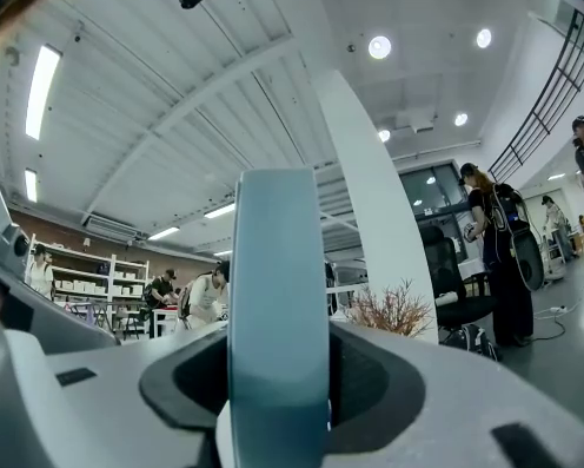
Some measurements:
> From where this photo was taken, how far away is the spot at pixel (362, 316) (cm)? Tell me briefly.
Roughly 40 centimetres.
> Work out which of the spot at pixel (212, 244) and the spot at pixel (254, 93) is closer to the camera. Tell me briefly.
Going with the spot at pixel (254, 93).
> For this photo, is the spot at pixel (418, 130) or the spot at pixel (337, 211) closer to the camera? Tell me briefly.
Going with the spot at pixel (337, 211).
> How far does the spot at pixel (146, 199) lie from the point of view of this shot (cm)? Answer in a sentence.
I'd say 296 centimetres.
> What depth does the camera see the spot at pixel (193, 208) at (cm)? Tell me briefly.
Maybe 363 centimetres.
